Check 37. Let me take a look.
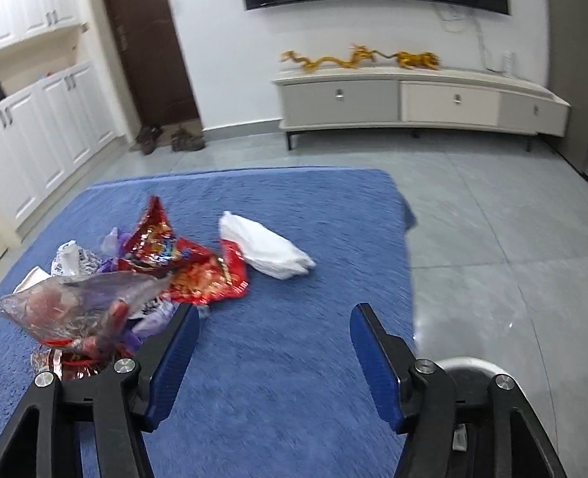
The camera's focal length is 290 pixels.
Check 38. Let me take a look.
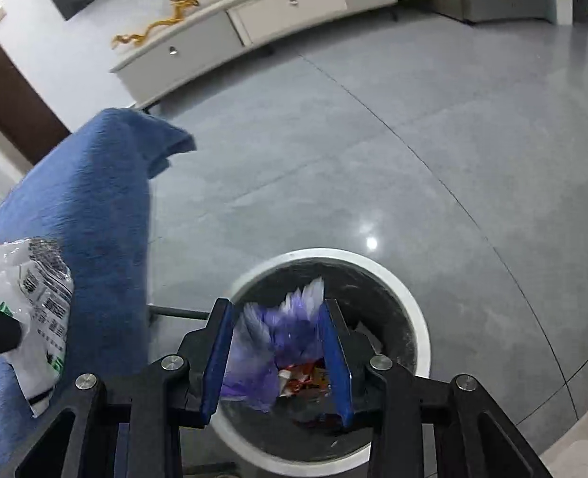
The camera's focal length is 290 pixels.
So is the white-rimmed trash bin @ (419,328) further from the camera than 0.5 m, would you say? no
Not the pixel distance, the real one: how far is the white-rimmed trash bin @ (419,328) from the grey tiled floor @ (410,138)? approximately 0.64 m
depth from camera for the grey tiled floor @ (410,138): approximately 0.74 m
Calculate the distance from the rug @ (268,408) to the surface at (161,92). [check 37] approximately 2.80 m
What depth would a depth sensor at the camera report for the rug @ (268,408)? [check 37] approximately 0.18 m
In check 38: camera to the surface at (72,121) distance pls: approximately 1.39 m
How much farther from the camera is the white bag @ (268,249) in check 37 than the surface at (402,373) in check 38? 0.19 m
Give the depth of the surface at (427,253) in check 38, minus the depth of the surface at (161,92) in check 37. -1.69 m
